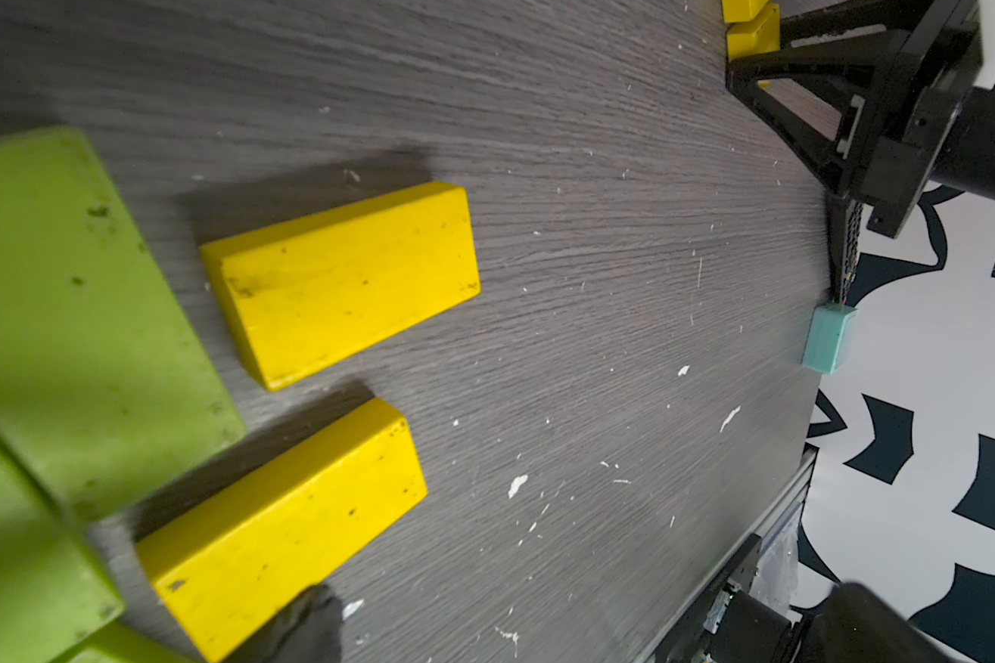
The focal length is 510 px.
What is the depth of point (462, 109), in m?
0.146
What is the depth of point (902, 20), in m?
0.214
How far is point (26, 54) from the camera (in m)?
0.082
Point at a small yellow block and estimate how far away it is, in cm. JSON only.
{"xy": [230, 562], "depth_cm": 11.4}
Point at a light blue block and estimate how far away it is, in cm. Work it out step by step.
Location: (830, 316)
Edges: (818, 371), (837, 303)
Span in the image = sqrt((837 - 818)^2 + (371 - 303)^2) = 71 px
Real span ≈ 6.7 cm
Distance from the camera = focal length * real span / span in the image = 510 * 6.7 / 71 = 48.1 cm
